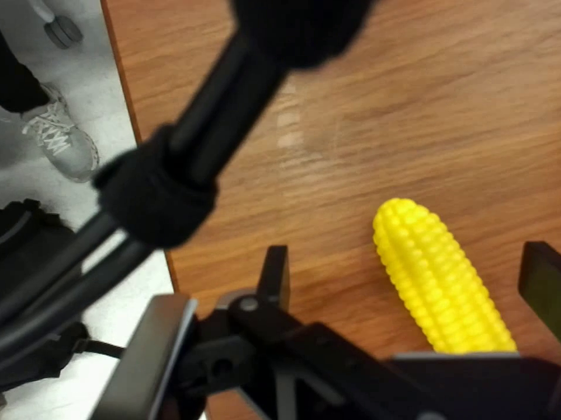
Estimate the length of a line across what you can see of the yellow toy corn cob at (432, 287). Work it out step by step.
True span ≈ 3.0 cm
Opposite edges: (404, 305), (471, 264)
Span in the image = sqrt((471 - 404)^2 + (305 - 264)^2) = 79 px
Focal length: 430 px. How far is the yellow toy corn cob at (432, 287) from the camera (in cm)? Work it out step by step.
Depth = focal length * true span / span in the image = 430 * 3.0 / 79 = 16.3 cm
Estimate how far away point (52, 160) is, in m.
0.883
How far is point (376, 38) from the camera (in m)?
0.198
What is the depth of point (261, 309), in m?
0.112
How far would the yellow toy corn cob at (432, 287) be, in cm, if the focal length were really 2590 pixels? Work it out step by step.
Depth = focal length * true span / span in the image = 2590 * 3.0 / 79 = 98.4 cm
